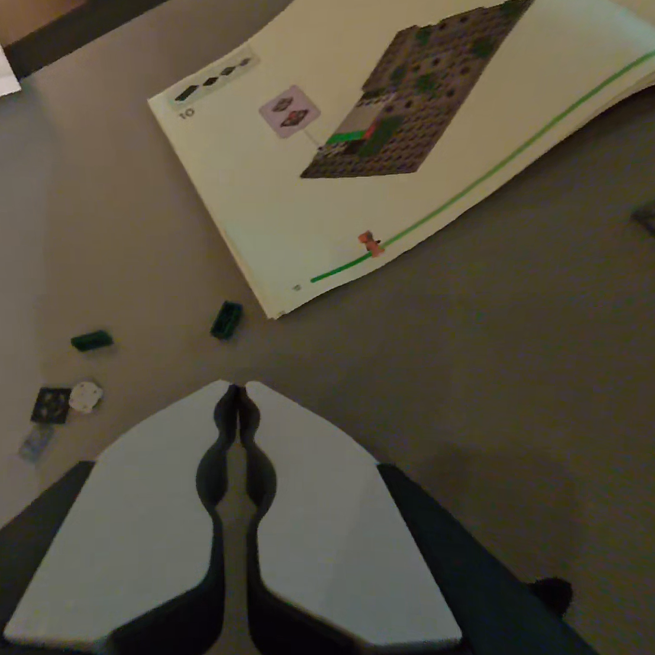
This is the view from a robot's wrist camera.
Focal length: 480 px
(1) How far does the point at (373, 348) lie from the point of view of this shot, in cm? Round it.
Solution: Depth: 19cm.
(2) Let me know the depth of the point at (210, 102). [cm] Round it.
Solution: It's 28cm away.
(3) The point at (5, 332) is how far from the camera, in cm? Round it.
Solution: Looks like 22cm.
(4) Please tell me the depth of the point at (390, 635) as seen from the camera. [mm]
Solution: Around 60mm.
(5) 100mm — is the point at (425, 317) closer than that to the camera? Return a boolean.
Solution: False
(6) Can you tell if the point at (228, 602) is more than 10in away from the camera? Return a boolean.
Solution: False
